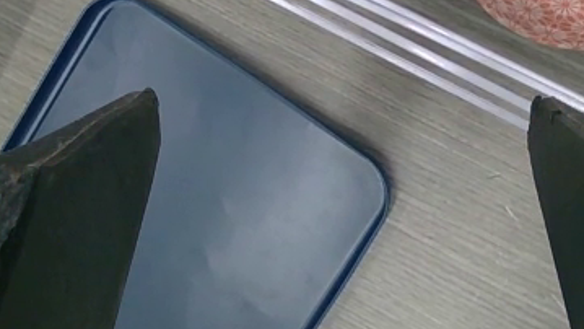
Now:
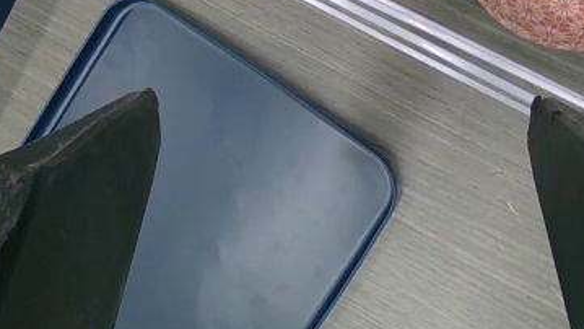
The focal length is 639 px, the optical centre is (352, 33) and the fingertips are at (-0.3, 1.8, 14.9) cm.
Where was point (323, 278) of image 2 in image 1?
[315, 285]
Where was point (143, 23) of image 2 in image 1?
[125, 22]
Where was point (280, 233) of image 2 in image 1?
[271, 239]
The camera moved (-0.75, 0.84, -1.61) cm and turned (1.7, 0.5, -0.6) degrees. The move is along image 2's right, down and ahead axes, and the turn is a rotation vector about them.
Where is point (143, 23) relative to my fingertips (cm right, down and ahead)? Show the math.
In image 1: (125, 22)
Lens distortion: small
Without the rotation = (125, 22) rotated by (-1.7, -0.5, 0.6) degrees = (119, 39)
Shift in x = 119 - 143 = -24 px
Pixels from centre = 119 - 352 = -233 px
Depth = (focal length · move right - pixels from centre · move ahead) / shift = (639 · (-0.75) - (-233) · (-1.61)) / (-24) = (-479.25 - 375.13) / (-24) = -854.38 / (-24) = 35.6 cm
Right of the camera = (x - centre x) · depth / focal length = (143 - 352) · 35.6 / 639 = -11.6 cm
Down from the camera = (y - centre y) · depth / focal length = (23 - 33) · 35.6 / 639 = -0.6 cm
Offset = (right, down, depth) - fingertips = (-11.6, -0.6, 35.6) - (-0.3, 1.8, 14.9) = (-11.3, -2.4, 20.7) cm
Between the fingers? no
